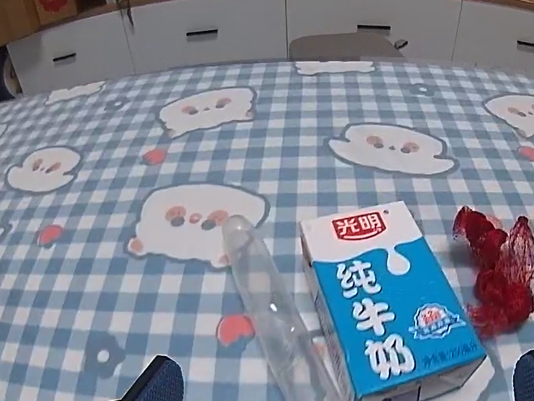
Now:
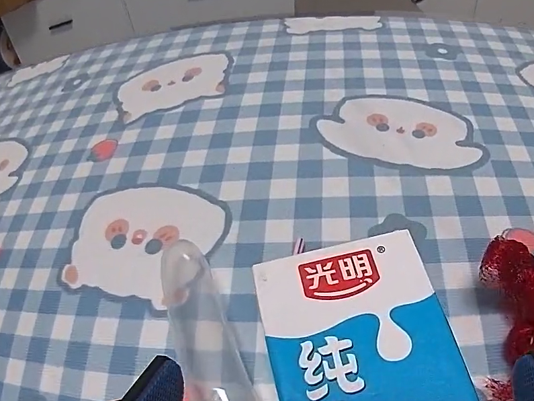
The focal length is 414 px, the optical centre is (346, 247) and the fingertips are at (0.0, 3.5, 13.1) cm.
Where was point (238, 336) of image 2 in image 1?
[281, 281]
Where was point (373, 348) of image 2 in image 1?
[385, 267]
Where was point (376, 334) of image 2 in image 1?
[386, 260]
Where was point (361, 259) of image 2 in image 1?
[373, 217]
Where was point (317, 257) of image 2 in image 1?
[343, 216]
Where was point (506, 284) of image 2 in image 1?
[471, 240]
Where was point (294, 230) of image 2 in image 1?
[318, 213]
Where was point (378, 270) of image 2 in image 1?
[385, 223]
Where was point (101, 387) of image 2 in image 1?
[168, 325]
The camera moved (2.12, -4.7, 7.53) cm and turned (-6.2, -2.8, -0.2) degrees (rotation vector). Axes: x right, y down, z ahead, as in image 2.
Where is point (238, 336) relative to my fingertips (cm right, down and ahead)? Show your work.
Same point in image 1: (281, 281)
Lens distortion: small
Without the rotation = (281, 281) rotated by (6.2, 2.8, 0.2) degrees = (302, 236)
Disparity in y = 236 - 336 = -100 px
Pixels from centre = 236 - 247 = -11 px
Depth = (focal length × move down - pixels from centre × move ahead) / disparity = (414 × (-4.7) - (-11) × 7.53) / (-100) = (-1945.8 - (-82.83)) / (-100) = -1862.97 / (-100) = 18.6 cm
Right of the camera ≈ -5.1 cm
Down from the camera ≈ 4.2 cm
Offset = (right, down, depth) - fingertips = (-5.1, 4.2, 18.6) - (0.0, 3.5, 13.1) = (-5.1, 0.7, 5.5) cm
Between the fingers? no
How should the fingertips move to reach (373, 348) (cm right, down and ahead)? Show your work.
Same point in image 1: (385, 267)
Lens distortion: small
Without the rotation = (385, 267) rotated by (6.2, 2.8, 0.2) degrees = (406, 222)
Disparity in y = 222 - 348 = -126 px
Pixels from centre = 222 - 247 = -25 px
Depth = (focal length × move down - pixels from centre × move ahead) / disparity = (414 × (-4.7) - (-25) × 7.53) / (-126) = (-1945.8 - (-188.25)) / (-126) = -1757.55 / (-126) = 13.9 cm
Right of the camera = (x - centre x) × depth / focal length = (373 - 346) × 13.9 / 414 = 0.9 cm
Down from the camera = (y - centre y) × depth / focal length = (348 - 247) × 13.9 / 414 = 3.4 cm
Offset = (right, down, depth) - fingertips = (0.9, 3.4, 13.9) - (0.0, 3.5, 13.1) = (0.9, -0.1, 0.8) cm
Between the fingers? maybe
